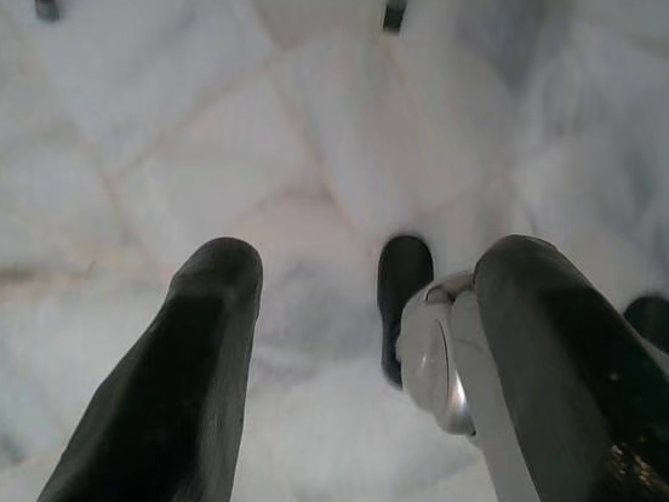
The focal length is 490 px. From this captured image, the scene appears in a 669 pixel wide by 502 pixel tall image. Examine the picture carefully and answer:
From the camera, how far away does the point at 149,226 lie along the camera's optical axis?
24.83 inches

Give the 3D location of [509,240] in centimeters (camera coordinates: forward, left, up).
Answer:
(10.1, -3.6, 0.2)

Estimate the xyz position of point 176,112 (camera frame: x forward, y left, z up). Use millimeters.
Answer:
(620, 199, 175)

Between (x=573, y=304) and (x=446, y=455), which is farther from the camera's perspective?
(x=446, y=455)

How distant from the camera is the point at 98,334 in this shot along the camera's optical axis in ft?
2.10

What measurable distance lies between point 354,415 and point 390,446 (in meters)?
0.06

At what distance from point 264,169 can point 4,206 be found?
342mm

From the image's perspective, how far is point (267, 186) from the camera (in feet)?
2.04

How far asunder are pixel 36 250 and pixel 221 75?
32.8 centimetres

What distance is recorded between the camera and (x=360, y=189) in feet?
2.04

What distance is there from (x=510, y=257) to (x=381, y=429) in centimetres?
59.1

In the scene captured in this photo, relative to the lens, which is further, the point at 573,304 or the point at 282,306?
the point at 282,306

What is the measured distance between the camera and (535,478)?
0.263 feet

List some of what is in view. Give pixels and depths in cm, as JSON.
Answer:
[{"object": "marble floor", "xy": [184, 131], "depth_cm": 62.2}]

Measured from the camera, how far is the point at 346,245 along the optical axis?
624 mm

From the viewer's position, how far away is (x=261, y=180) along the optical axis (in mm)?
623

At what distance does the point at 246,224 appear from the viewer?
0.63 m

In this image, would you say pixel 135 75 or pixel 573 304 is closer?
pixel 573 304
